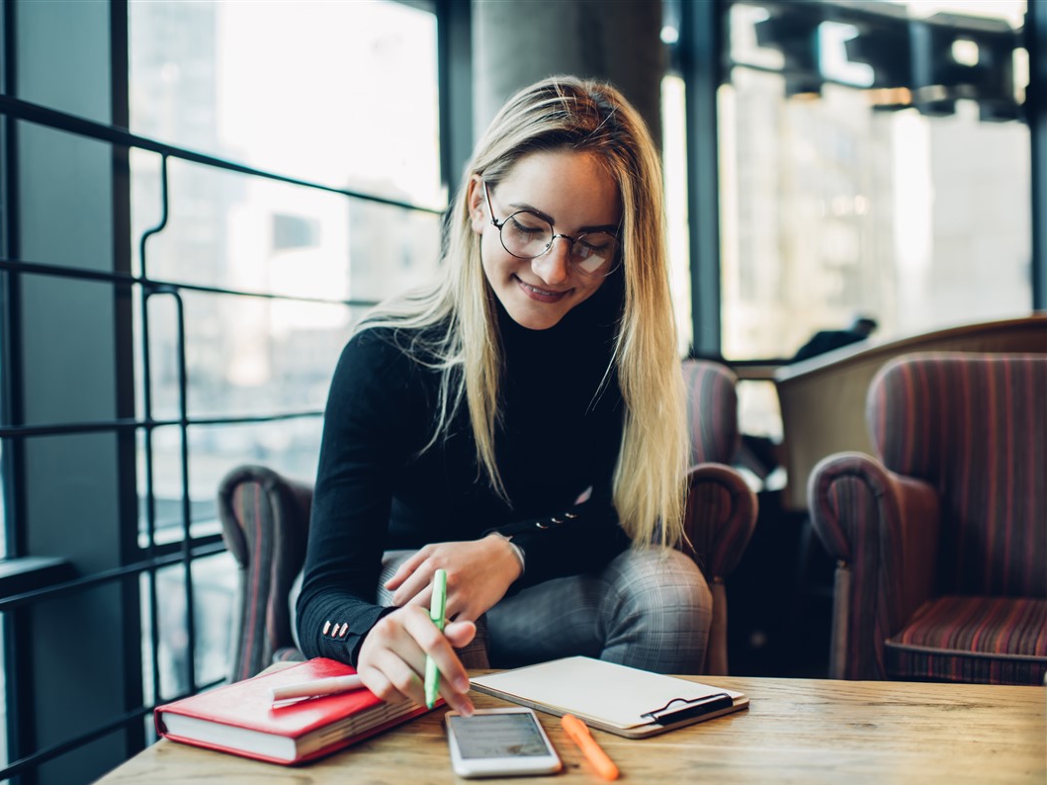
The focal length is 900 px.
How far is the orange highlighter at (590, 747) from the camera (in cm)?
77.3
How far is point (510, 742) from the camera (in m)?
0.772
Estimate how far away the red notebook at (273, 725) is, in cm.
80.2
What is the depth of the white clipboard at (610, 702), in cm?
90.1
